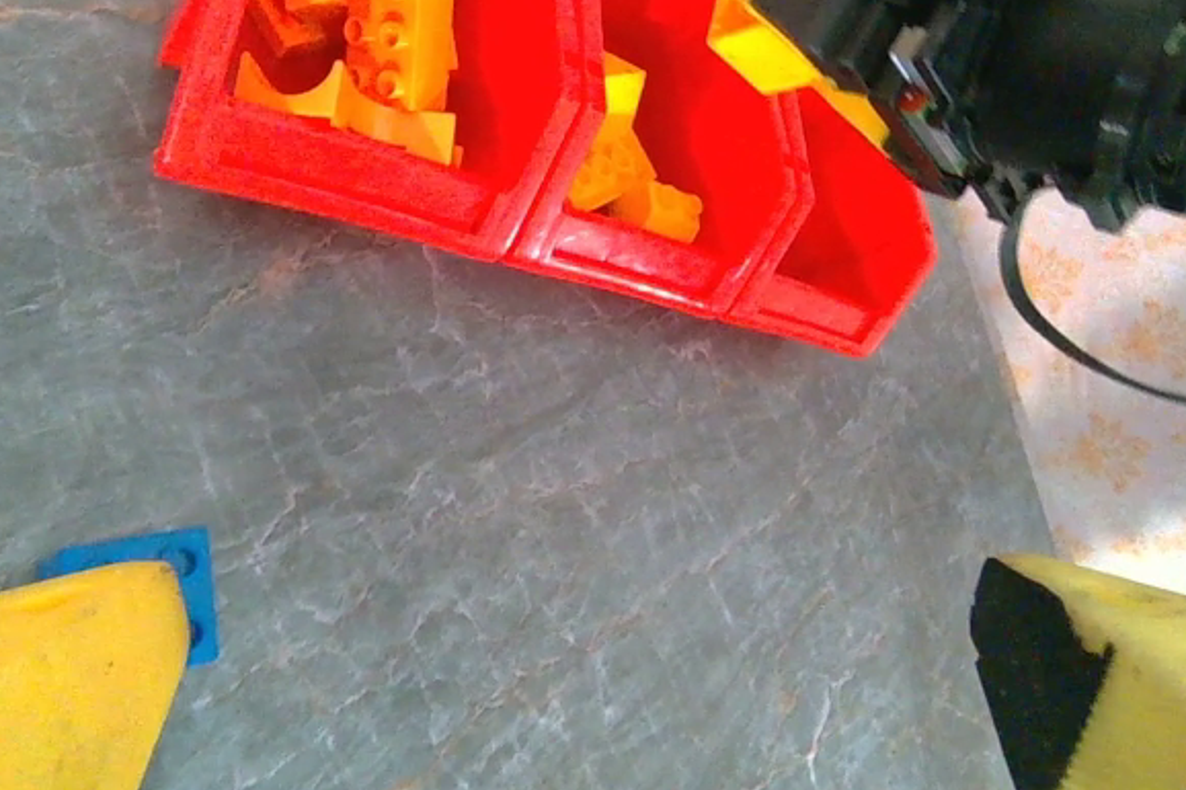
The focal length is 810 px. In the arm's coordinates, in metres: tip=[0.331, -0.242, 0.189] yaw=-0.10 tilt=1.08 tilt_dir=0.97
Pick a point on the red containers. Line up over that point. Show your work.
Red containers: at (645, 269)
Spot straight below the gripper: (195, 640)
Error right in the picture ≈ 0.153 m
Error up in the picture ≈ 0.146 m
Picture right, in the arm's axes = (cos(yaw), sin(yaw)) = (cos(-0.10), sin(-0.10)) = (0.995, -0.100)
Picture up, in the arm's axes = (-sin(yaw), cos(yaw)) = (0.100, 0.995)
Move = error right × picture right + error up × picture up = 0.153 × (0.995, -0.100) + 0.146 × (0.100, 0.995) = (0.167, 0.130) m
Target = tip + move = (0.331, -0.242) + (0.167, 0.130) = (0.498, -0.112) m
Distance to move = √(0.167² + 0.130²) = 0.212 m
Already lined up (within 0.02 m)? 0.212 ≥ 0.02, so no
